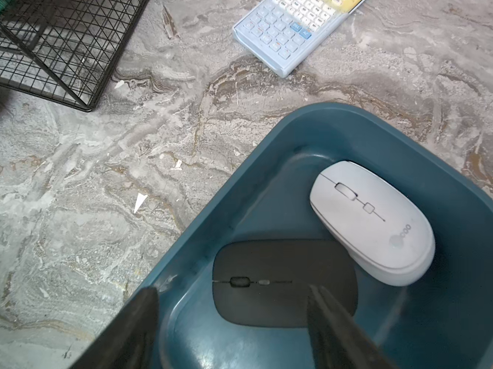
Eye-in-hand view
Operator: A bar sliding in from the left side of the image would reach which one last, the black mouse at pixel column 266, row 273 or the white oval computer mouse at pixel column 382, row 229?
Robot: the white oval computer mouse
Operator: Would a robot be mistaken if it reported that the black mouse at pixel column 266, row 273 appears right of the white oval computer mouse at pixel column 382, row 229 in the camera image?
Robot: yes
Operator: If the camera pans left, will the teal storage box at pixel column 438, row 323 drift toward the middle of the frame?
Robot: no
